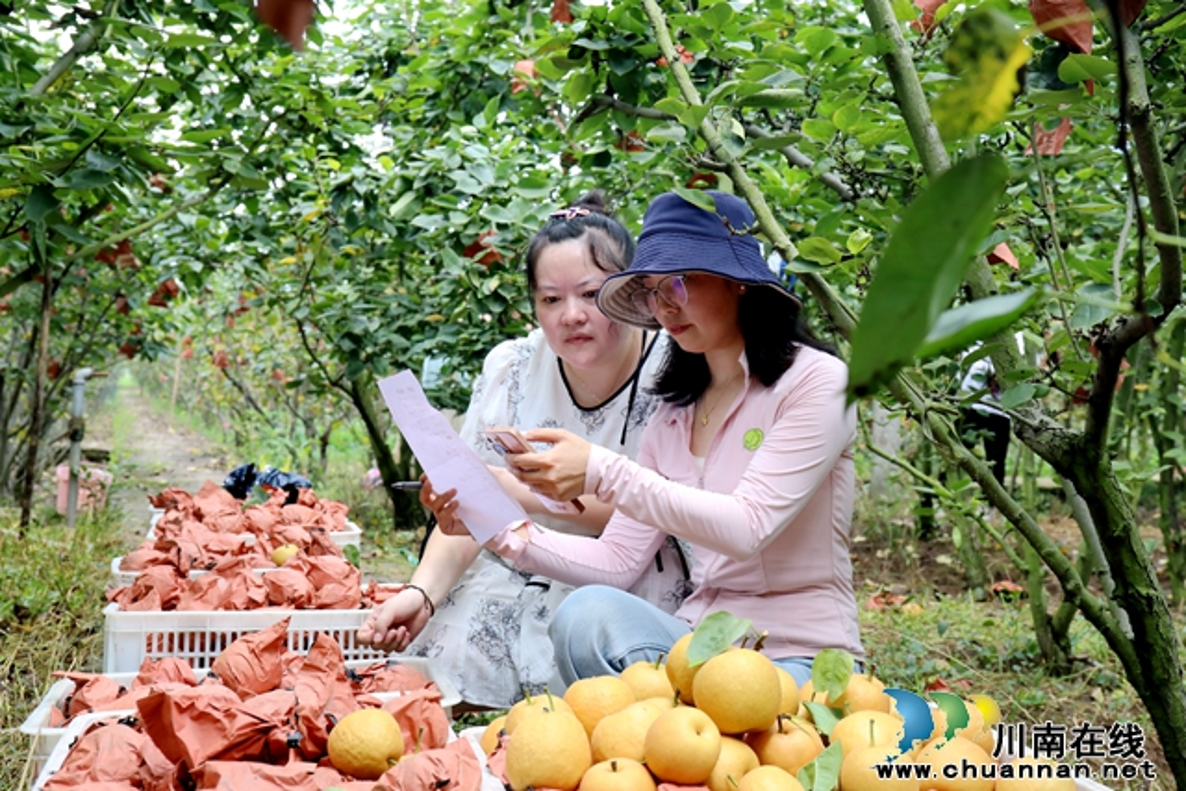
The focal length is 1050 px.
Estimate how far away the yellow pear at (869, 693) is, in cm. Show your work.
Opposite edges: (841, 699), (890, 699)
Real span ~ 6.1 cm
Span in pixels = 890 - 841 = 49 px
Distance from the camera = focal length * real span / span in pixels = 1050 * 6.1 / 49 = 130.7 cm
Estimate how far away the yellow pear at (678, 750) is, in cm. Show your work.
Opposite edges: (683, 705), (683, 784)
Real span ~ 8.7 cm
Span in pixels = 784 - 705 = 79 px
Distance from the camera = focal length * real span / span in pixels = 1050 * 8.7 / 79 = 115.6 cm
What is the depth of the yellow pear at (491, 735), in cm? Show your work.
Opposite edges: (502, 715), (487, 755)
Real span ~ 5.7 cm
Span in pixels = sqrt((502 - 487)**2 + (755 - 715)**2) = 43 px
Distance from the camera = focal length * real span / span in pixels = 1050 * 5.7 / 43 = 139.2 cm
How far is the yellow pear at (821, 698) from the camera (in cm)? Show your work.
Opposite edges: (800, 699), (845, 699)
Real span ~ 5.7 cm
Span in pixels = 845 - 800 = 45 px
Distance from the camera = focal length * real span / span in pixels = 1050 * 5.7 / 45 = 133.0 cm
